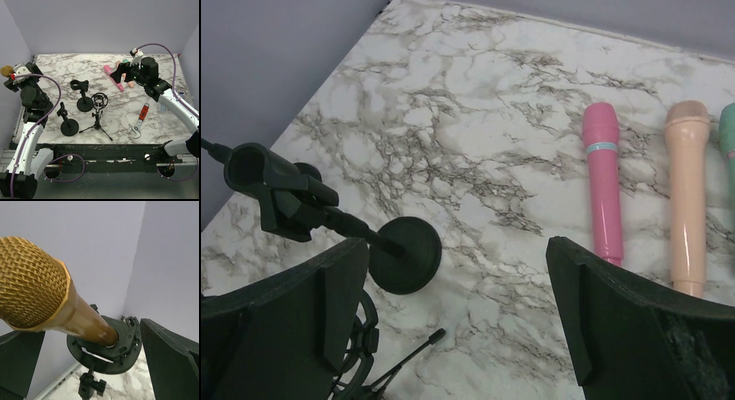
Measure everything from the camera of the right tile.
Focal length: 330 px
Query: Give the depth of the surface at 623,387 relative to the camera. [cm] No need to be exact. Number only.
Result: 8
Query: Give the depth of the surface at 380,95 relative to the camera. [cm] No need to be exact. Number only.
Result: 60
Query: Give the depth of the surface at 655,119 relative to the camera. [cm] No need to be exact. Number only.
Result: 43
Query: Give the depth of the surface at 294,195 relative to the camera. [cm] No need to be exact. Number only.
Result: 25
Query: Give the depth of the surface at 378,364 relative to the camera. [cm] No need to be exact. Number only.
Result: 42
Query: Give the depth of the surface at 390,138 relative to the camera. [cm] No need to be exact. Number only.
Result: 56
